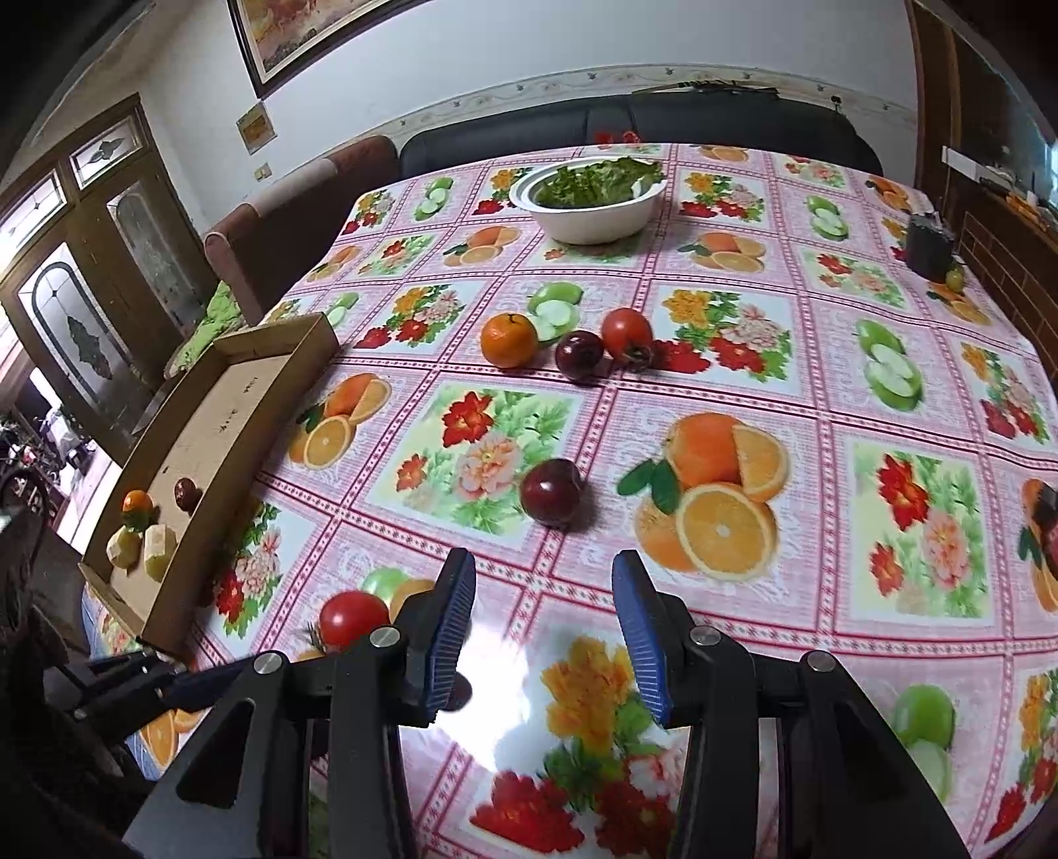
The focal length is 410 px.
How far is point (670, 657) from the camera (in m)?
0.071
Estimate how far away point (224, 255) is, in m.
0.929
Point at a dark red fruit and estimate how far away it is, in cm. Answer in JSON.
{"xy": [553, 487], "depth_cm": 17.0}
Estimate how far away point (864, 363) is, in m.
0.195
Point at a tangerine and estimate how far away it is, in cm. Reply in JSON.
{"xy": [508, 335], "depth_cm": 23.5}
